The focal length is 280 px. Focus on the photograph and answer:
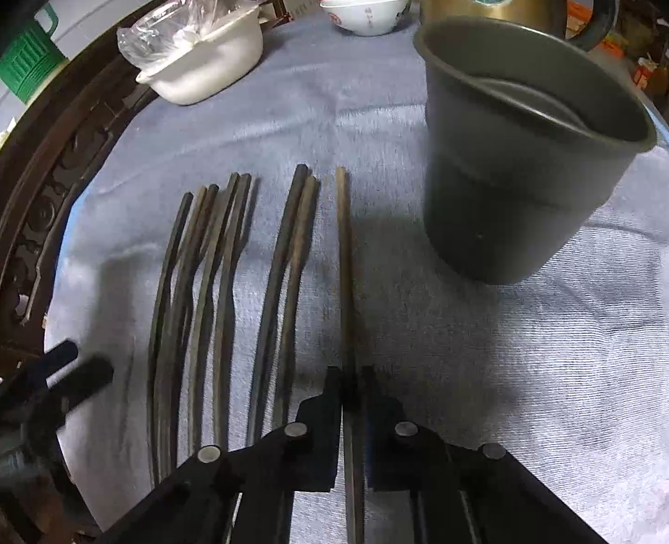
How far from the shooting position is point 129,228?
221mm

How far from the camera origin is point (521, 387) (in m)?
0.10

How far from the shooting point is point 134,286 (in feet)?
0.61

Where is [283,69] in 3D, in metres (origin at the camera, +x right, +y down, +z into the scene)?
(-0.061, -0.239, 0.266)

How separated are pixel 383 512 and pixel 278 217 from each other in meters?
0.17

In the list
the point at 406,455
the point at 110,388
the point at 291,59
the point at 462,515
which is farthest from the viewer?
the point at 291,59

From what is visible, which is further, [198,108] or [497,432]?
[198,108]

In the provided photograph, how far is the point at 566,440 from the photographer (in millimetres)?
84

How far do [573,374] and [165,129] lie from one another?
1.495ft

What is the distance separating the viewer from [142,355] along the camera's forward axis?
0.16m

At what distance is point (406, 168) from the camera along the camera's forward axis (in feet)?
0.54

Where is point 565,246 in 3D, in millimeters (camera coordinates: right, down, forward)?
(130, -19, 121)

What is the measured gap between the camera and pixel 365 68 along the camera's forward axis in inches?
8.94

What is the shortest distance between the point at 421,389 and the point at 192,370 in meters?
0.13

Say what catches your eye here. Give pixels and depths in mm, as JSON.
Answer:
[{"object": "dark grey cup", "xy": [518, 160], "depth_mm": 56}]

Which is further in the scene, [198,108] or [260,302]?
[198,108]

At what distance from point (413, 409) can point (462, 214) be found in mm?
85

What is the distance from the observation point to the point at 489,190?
7.3cm
